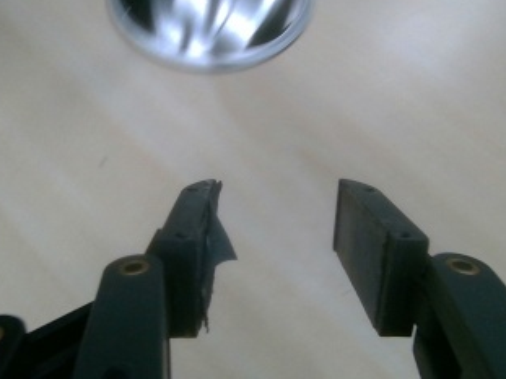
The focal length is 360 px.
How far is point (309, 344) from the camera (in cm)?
18.4
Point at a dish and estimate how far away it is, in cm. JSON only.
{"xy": [210, 20], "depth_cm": 24.2}
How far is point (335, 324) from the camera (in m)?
0.19
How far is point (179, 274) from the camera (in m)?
0.07
